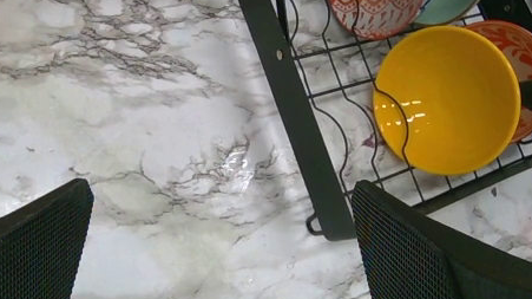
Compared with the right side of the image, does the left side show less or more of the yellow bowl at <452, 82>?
Less
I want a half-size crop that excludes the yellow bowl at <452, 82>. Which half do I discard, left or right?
Right
